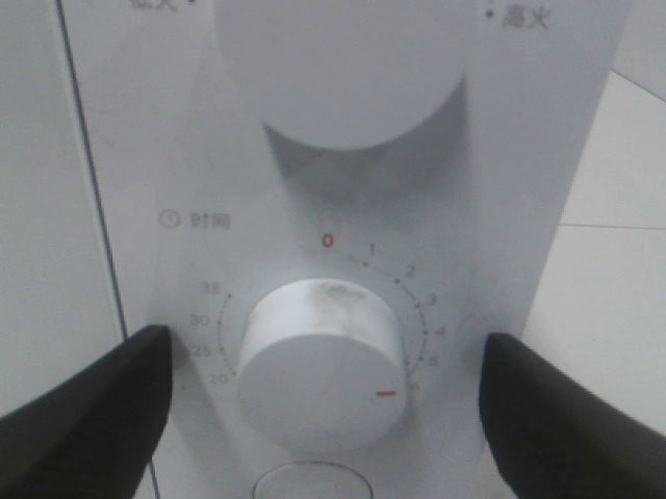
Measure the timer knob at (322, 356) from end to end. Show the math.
Physical size: about 3.8 cm
Edge pixels: (322, 279), (322, 451)
Apparent size = 451 - 279 = 172 px
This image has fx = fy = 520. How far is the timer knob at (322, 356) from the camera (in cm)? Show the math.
Depth = focal length * physical size / apparent size = 520 * 3.8 / 172 = 11.5 cm
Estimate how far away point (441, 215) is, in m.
0.105
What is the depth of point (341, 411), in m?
0.110
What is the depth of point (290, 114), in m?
0.078
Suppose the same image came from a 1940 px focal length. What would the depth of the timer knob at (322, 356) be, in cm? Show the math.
Depth = focal length * physical size / apparent size = 1940 * 3.8 / 172 = 42.9 cm
